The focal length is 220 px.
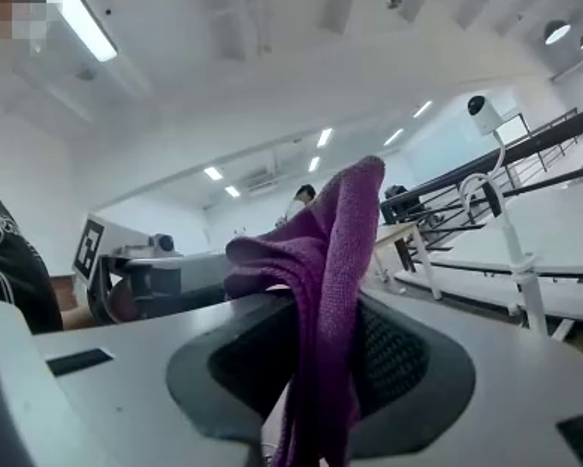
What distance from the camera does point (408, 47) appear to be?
2.699 metres

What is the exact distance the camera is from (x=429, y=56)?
2.735 meters

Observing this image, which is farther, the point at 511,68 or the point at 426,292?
the point at 511,68

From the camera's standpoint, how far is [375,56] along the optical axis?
2.686m

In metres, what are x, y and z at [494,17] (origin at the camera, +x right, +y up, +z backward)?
(4.311, 4.455, -2.207)

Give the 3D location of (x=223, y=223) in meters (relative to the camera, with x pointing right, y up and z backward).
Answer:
(-2.251, 0.279, -7.515)

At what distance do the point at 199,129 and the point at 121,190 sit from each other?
130.0 cm

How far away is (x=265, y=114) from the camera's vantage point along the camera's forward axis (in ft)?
8.733

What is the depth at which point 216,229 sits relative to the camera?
751.0cm

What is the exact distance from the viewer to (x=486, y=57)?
277.6 centimetres

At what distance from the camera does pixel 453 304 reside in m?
1.708

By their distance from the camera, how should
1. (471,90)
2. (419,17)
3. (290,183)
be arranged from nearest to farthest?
1. (419,17)
2. (471,90)
3. (290,183)

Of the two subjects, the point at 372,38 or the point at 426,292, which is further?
the point at 372,38

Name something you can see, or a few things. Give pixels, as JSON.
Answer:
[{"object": "purple cloth", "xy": [335, 235]}]

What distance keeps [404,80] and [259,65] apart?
2307 mm

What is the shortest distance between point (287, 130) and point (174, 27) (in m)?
1.851

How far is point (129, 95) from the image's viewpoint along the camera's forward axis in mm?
2331

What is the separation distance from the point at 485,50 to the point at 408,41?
225.4 cm
